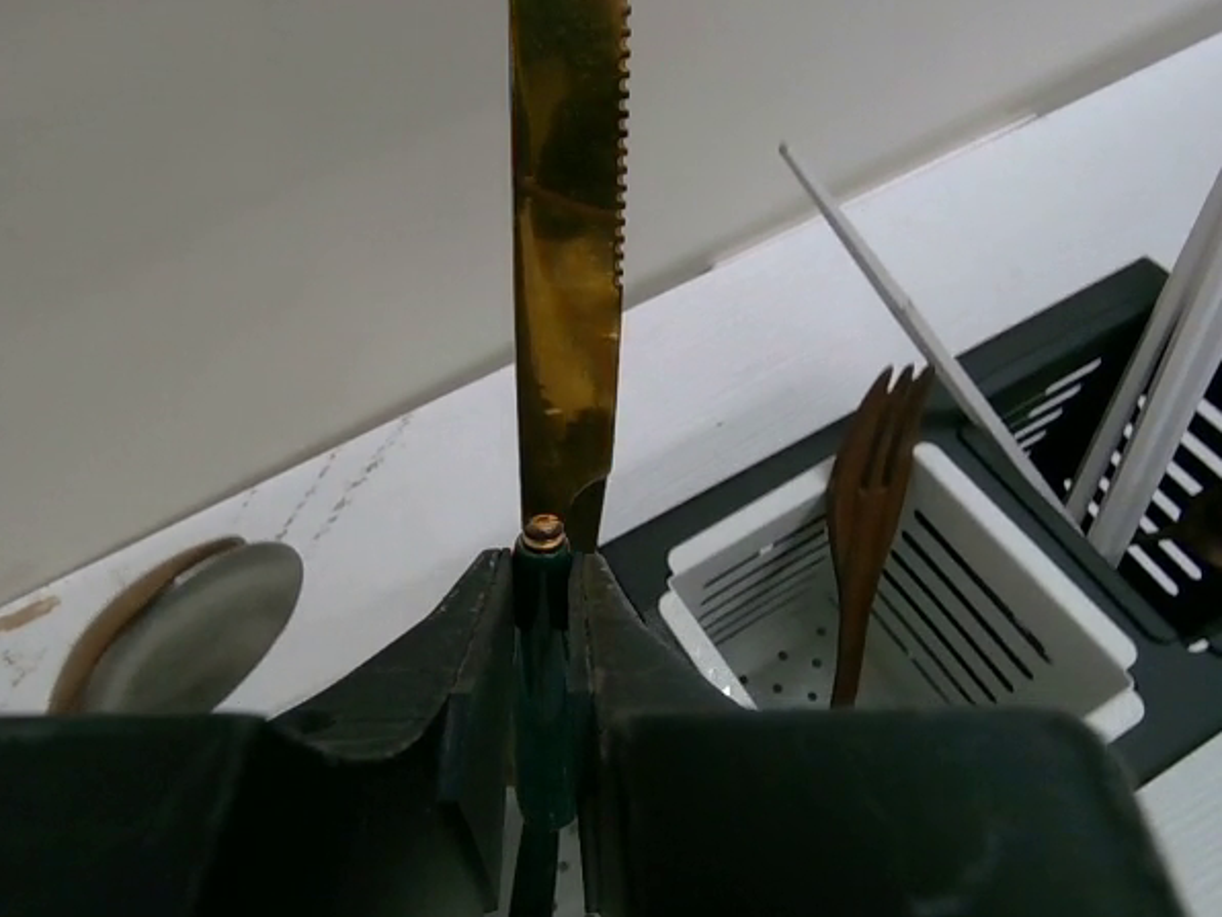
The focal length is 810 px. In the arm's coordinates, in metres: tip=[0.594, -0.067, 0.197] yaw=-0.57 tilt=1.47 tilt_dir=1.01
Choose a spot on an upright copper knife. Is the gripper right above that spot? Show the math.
Upright copper knife: at (571, 245)
Where the gripper would land: (540, 570)
Error right in the picture ~ 0.010 m
Error up in the picture ~ 0.021 m
Picture right, in the arm's axes = (cos(yaw), sin(yaw)) = (cos(-0.57), sin(-0.57)) = (0.842, -0.540)
Picture up, in the arm's axes = (-sin(yaw), cos(yaw)) = (0.540, 0.842)
Move = error right * picture right + error up * picture up = 0.010 * (0.842, -0.540) + 0.021 * (0.540, 0.842) = (0.020, 0.012) m
Target = tip + move = (0.594, -0.067) + (0.020, 0.012) = (0.614, -0.055) m
Length of the move = sqrt(0.020**2 + 0.012**2) = 0.023 m
Lined up (within 0.02 m)? 0.023 >= 0.02, so no
